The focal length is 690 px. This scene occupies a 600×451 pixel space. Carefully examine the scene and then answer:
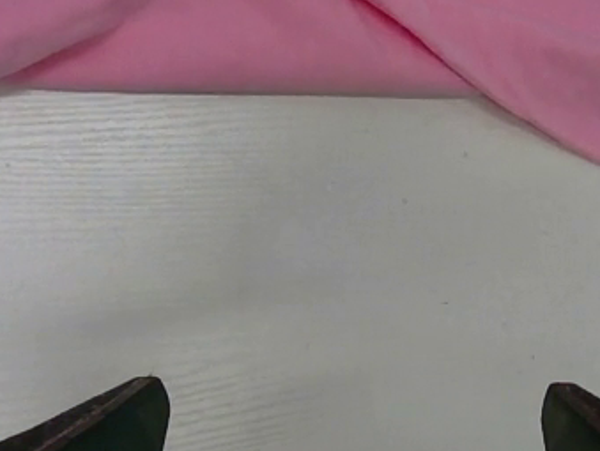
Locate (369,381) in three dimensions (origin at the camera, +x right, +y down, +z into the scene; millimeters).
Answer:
(33, 75, 326)

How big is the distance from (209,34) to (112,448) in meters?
0.221

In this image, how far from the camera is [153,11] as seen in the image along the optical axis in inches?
12.01

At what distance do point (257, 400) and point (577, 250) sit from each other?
0.603 feet

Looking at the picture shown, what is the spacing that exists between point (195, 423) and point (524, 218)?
0.190 metres

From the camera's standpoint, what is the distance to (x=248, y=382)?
31.2cm

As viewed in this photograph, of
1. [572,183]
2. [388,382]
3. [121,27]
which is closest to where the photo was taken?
[121,27]

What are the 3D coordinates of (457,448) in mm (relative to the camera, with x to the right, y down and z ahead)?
(80, 113, 336)

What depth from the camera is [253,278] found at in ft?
1.030

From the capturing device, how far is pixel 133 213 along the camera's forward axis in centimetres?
30.3

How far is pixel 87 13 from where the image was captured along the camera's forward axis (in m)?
0.295

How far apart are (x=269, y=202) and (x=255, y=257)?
0.025 meters

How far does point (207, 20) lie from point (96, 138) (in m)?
0.068

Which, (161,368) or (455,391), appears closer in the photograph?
(161,368)

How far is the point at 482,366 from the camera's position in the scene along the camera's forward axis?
0.340 meters

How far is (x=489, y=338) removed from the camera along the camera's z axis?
34.1cm

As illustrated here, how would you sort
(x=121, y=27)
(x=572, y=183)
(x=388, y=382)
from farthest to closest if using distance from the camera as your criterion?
(x=572, y=183) → (x=388, y=382) → (x=121, y=27)

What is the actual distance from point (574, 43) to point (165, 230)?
0.716ft

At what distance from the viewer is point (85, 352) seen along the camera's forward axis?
0.974 feet

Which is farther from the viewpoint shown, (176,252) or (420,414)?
(420,414)

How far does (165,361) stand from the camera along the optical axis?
304mm

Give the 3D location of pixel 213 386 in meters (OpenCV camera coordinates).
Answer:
(-0.039, 0.072, 0.309)

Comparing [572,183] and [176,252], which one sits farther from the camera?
[572,183]
